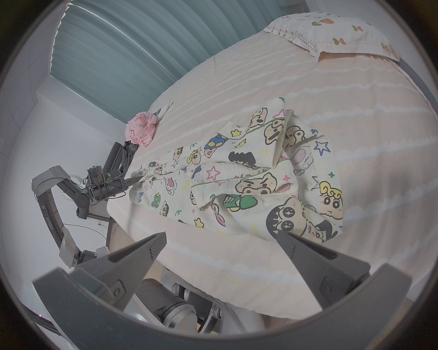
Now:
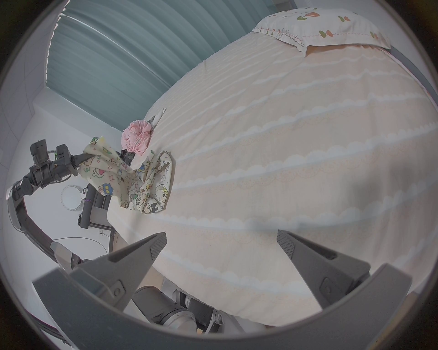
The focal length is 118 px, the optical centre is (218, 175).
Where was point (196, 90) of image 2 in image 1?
[205, 85]
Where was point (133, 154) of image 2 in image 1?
[136, 145]
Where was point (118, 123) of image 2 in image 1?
[122, 114]
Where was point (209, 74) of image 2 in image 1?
[218, 70]
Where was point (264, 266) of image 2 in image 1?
[275, 258]
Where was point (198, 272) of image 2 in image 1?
[207, 264]
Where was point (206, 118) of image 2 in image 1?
[217, 114]
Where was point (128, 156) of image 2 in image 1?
[131, 147]
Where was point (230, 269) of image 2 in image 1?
[241, 261]
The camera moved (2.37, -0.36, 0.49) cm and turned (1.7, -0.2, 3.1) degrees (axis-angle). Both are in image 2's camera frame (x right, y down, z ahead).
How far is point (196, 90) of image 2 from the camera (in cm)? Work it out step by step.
Match in image 1: (205, 85)
Lens distortion: too large to triangulate
Depth by eye ≈ 47.8 cm
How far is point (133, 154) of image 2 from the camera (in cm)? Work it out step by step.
Match in image 1: (136, 145)
Lens distortion: too large to triangulate
Depth by eye ≈ 72.7 cm
